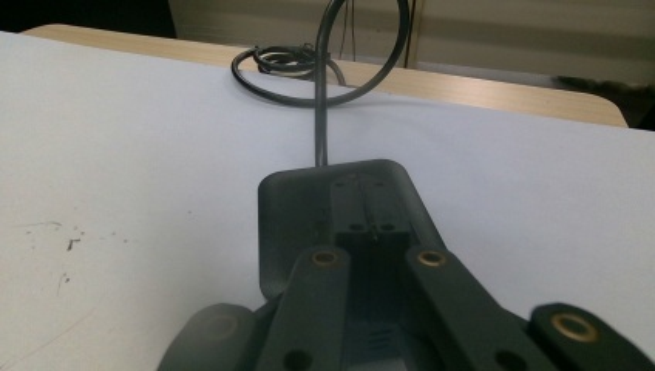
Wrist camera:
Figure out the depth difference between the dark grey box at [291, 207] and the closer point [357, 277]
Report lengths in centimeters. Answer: 2.4 centimeters
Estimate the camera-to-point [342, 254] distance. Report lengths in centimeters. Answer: 7.4 centimeters
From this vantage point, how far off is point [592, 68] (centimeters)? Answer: 118.1 centimeters
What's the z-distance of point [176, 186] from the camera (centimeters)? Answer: 21.7 centimeters
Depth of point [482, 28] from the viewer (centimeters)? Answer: 120.2 centimeters
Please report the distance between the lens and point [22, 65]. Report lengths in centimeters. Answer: 37.0 centimeters
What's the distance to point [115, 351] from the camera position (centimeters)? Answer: 14.2 centimeters
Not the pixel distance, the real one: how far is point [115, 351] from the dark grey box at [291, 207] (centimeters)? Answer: 10.7 centimeters
